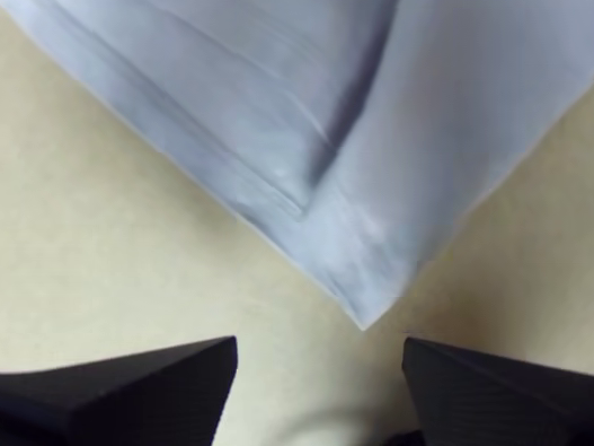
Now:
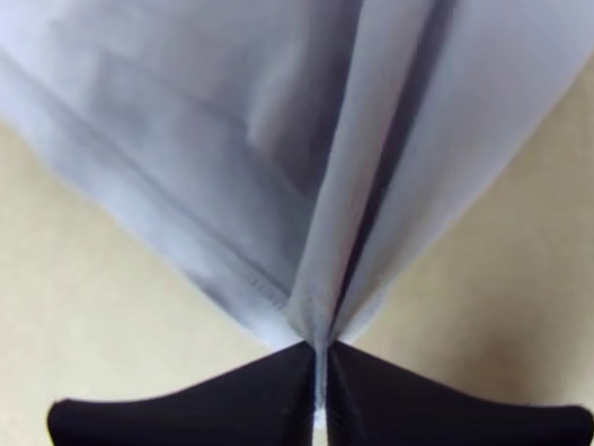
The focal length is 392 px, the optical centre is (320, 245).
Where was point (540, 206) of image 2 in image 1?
[511, 183]
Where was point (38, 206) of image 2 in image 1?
[71, 135]
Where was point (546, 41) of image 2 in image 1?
[533, 43]
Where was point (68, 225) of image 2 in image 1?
[96, 153]
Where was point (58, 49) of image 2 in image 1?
[105, 1]
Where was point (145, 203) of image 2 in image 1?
[169, 140]
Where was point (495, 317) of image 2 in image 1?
[462, 276]
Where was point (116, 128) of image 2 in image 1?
[151, 74]
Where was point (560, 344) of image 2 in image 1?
[521, 313]
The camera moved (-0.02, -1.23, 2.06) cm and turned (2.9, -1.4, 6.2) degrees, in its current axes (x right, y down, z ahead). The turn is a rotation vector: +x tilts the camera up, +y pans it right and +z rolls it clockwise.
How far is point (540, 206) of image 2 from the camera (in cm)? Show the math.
Same point in image 1: (511, 183)
Lens distortion: too large to triangulate
Estimated depth ≈ 12.5 cm
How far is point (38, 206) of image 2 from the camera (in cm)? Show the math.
Same point in image 1: (71, 135)
Lens distortion: too large to triangulate
Estimated depth ≈ 11.0 cm
